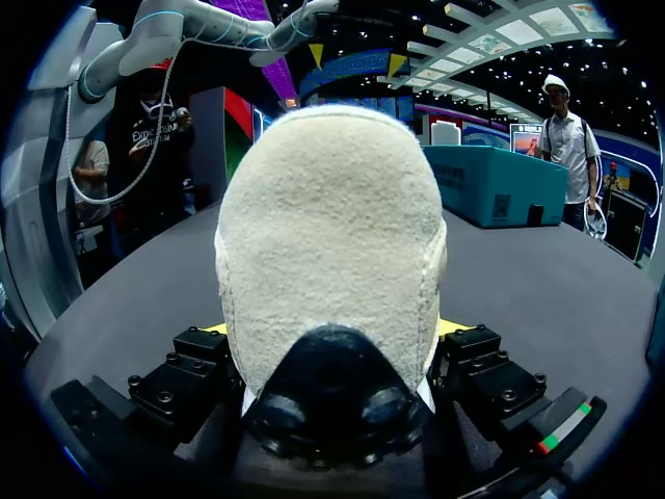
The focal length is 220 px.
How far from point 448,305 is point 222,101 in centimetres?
541.5

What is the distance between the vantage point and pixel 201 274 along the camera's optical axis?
0.206m

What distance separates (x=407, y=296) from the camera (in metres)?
0.057

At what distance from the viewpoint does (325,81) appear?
5.066 metres

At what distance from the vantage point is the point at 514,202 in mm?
297

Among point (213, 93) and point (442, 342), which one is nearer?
point (442, 342)

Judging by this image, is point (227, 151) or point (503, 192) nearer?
point (503, 192)

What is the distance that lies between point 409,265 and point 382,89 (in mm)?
7153

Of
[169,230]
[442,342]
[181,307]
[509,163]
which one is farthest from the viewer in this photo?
[169,230]

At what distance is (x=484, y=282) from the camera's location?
179mm

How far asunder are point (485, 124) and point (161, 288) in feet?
27.227

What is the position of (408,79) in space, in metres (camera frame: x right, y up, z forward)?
(2.222, 4.982, 5.278)

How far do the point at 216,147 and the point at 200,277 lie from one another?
4.950m

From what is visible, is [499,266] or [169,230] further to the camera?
[169,230]

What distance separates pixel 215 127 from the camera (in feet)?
12.585

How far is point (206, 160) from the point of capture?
397.8 cm

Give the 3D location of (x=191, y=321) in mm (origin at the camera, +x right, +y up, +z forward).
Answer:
(-116, -66, 138)

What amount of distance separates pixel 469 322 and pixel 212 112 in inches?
213.36

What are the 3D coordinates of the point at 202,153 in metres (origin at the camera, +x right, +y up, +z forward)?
(-2.974, 1.890, 3.910)

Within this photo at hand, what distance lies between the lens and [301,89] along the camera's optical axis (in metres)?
5.160

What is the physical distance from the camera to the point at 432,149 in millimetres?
477

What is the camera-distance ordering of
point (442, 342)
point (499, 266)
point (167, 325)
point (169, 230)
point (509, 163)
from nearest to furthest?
point (442, 342), point (167, 325), point (499, 266), point (509, 163), point (169, 230)

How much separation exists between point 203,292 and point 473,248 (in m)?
0.317
